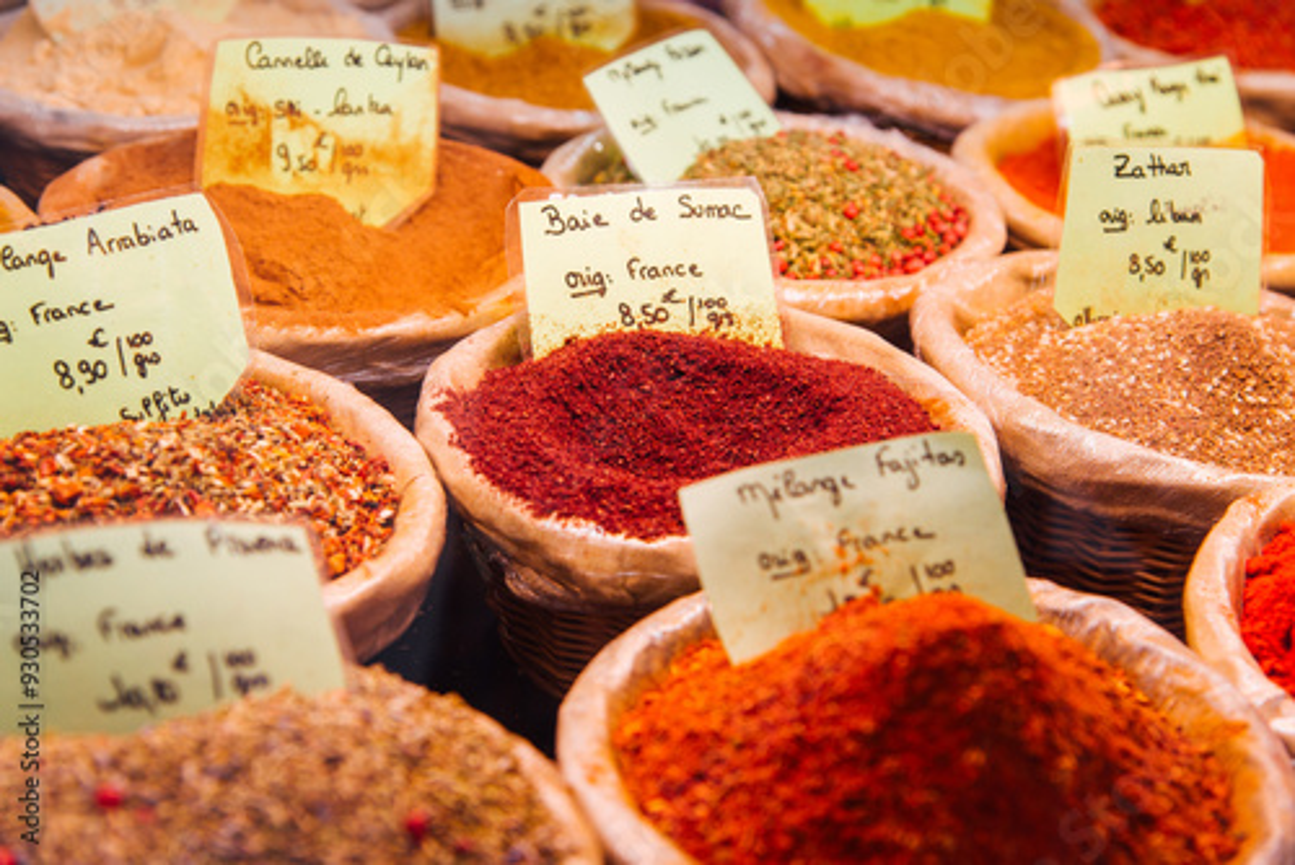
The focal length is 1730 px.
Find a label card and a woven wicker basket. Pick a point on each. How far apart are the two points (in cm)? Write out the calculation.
Label card: at (850, 537), depth ≈ 64.5 cm
Woven wicker basket: at (586, 560), depth ≈ 68.8 cm
Offset in the image plane ≈ 10.1 cm
Depth offset = 68.8 - 64.5 = 4.3 cm
Total distance = √(offset in the image plane² + depth offset²) = √(10.1² + 4.3²) = 11.0 cm
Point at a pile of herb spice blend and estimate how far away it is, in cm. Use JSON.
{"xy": [661, 420], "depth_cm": 76.9}
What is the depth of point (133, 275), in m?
0.738
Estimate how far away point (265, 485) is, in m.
0.702
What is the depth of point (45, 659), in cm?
57.7
